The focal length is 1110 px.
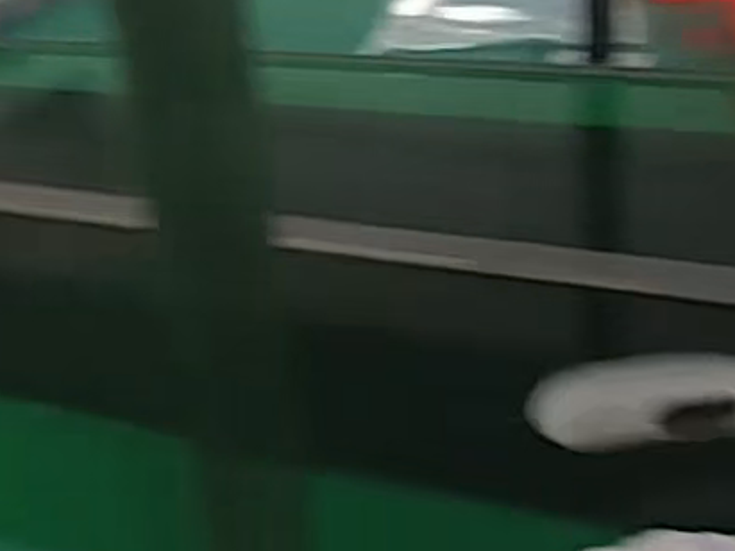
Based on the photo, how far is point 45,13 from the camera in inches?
66.81

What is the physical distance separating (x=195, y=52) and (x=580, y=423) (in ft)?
3.605

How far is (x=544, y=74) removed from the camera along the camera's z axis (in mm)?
1395

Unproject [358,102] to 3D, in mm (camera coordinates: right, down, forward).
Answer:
(-13, -243, 1547)

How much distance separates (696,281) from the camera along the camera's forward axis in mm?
1212

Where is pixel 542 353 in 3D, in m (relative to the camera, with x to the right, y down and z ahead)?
(0.202, 0.088, 1.333)

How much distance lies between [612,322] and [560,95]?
297 millimetres

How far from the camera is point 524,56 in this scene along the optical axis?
1.372 metres

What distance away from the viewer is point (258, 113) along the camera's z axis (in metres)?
1.599

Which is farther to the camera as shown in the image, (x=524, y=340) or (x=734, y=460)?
(x=524, y=340)

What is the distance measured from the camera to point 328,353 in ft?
4.737

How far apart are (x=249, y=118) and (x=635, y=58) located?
0.572m

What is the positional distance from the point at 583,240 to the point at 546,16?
0.295 meters

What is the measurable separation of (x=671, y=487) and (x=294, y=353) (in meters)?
0.699

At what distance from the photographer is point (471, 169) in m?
1.514

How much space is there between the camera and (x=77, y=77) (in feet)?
5.726

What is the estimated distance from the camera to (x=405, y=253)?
131.8cm

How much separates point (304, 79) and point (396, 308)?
394mm

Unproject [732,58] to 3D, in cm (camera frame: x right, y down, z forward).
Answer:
(44.6, -26.9, 139.3)
